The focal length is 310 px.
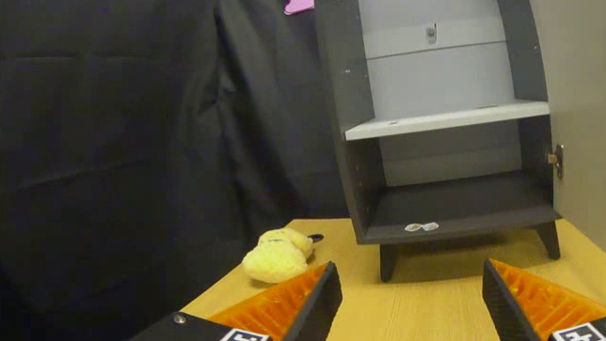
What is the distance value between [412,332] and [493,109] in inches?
16.77

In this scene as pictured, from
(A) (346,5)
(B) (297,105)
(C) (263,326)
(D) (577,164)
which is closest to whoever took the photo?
(C) (263,326)

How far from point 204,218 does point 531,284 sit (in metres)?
1.074

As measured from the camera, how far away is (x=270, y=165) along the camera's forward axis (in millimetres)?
1137

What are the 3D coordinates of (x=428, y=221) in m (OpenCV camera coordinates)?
(0.197, 0.099, 0.465)

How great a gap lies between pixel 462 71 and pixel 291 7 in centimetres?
88.2

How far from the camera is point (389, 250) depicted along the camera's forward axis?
0.528 meters

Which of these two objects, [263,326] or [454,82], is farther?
[454,82]

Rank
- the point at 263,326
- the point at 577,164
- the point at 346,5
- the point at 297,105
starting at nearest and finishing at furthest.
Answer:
the point at 263,326 → the point at 577,164 → the point at 346,5 → the point at 297,105

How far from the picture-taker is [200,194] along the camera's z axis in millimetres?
1066

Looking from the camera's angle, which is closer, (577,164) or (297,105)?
(577,164)

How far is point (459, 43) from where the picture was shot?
584 mm

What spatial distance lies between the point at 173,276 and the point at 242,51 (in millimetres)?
962

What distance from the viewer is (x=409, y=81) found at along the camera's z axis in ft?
2.154

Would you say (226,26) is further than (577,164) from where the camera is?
Yes

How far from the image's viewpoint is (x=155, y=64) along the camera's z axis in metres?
0.968

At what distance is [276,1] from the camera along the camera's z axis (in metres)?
1.139

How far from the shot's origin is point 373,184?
1.927ft

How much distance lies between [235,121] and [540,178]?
1.009 m

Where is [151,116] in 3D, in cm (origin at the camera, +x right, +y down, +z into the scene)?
(-54.0, -18.3, 95.4)

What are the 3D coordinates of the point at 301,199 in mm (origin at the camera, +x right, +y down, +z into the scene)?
(-9, 118, 1103)

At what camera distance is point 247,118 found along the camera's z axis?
1140 millimetres

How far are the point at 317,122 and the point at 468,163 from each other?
1.853 ft
